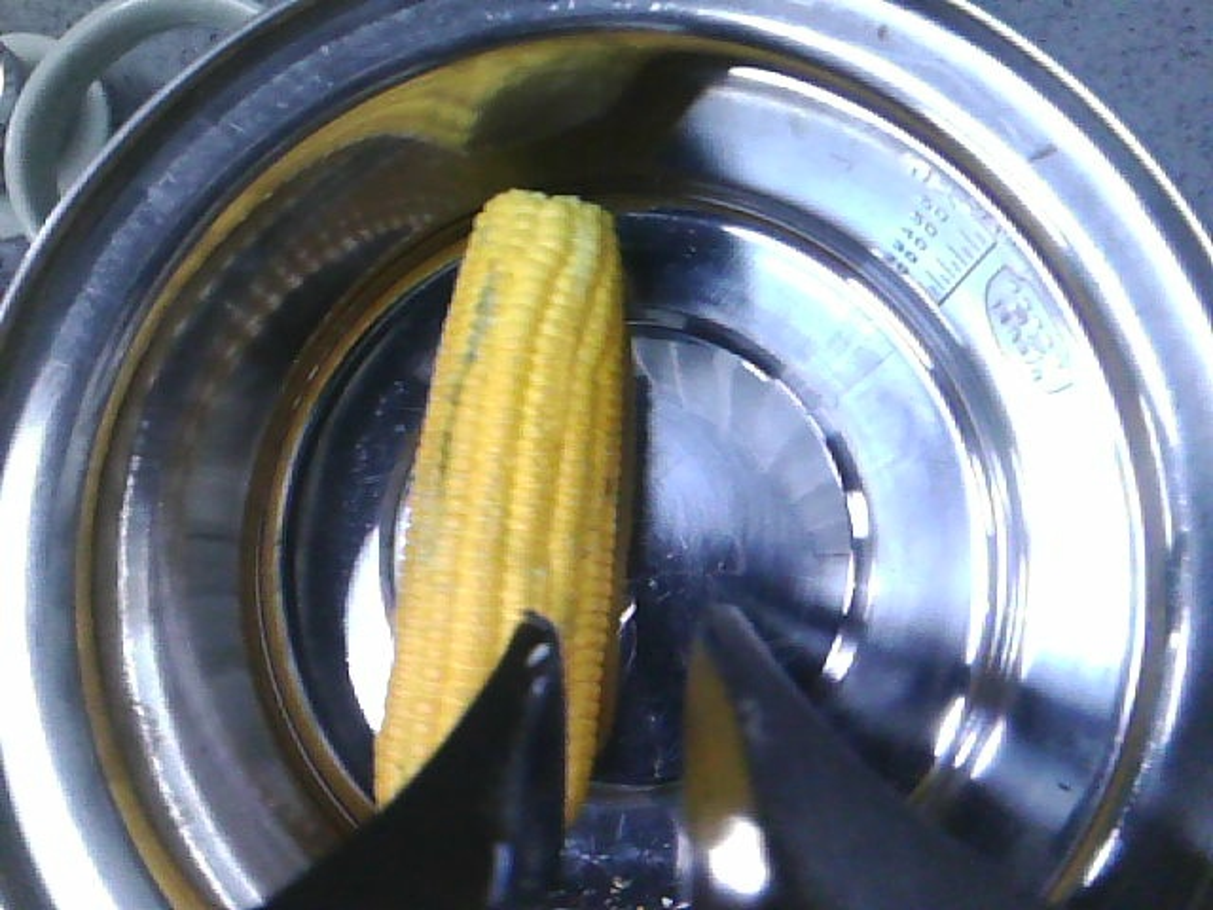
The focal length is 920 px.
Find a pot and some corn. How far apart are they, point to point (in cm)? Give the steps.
Pot: at (920, 283), depth ≈ 21.2 cm
Corn: at (516, 522), depth ≈ 20.0 cm
Difference across the image ≈ 10.5 cm
Depth difference = 21.2 - 20.0 = 1.2 cm
Total distance = sqrt(difference across the image^2 + depth difference^2) = sqrt(10.5^2 + 1.2^2) = 10.6 cm
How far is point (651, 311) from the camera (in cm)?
25.5
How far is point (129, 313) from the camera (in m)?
0.18
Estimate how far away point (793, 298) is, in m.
0.24
